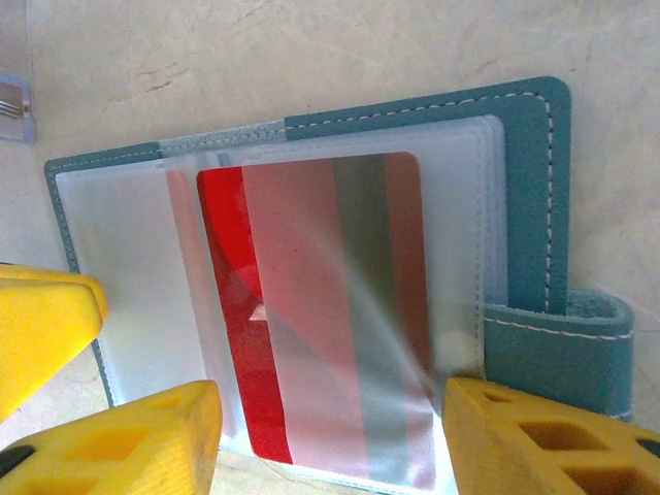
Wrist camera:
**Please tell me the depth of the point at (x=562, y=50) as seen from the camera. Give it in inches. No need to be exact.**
The point at (x=562, y=50) sits about 3 in away.

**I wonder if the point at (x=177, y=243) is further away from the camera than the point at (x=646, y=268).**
yes

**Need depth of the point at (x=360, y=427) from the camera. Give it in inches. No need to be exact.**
4 in, roughly.

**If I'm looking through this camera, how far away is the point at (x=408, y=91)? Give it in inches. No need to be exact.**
Roughly 3 in from the viewpoint.

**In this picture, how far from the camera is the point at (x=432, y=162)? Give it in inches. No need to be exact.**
I'd estimate 3 in.

